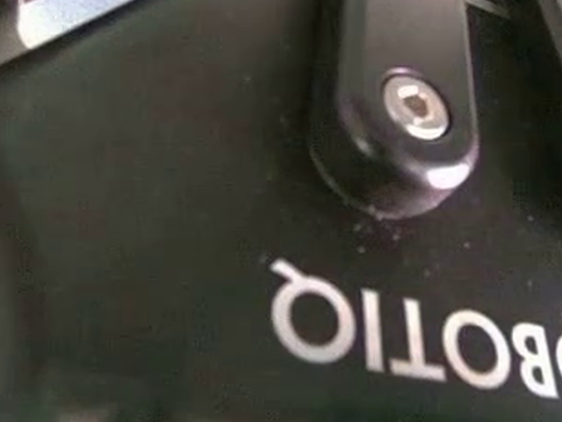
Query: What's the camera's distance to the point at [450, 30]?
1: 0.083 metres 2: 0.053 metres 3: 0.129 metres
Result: 1
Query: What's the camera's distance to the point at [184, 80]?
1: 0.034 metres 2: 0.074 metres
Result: 2
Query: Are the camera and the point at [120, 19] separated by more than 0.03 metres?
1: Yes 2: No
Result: 1
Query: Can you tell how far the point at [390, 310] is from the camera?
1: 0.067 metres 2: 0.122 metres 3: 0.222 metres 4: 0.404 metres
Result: 1
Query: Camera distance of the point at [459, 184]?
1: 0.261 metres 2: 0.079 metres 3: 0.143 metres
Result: 2
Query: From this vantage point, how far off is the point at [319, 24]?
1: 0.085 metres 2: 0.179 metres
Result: 1
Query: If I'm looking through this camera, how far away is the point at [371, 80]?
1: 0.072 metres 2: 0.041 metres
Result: 1
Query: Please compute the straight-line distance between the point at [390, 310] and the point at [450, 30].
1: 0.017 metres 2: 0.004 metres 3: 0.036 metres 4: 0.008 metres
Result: 3
